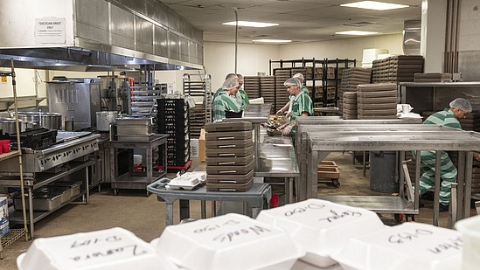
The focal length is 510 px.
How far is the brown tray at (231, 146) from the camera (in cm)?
320.5
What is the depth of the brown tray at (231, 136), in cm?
319.5
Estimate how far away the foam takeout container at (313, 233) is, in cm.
117.5
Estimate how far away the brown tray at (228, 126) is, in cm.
317.7
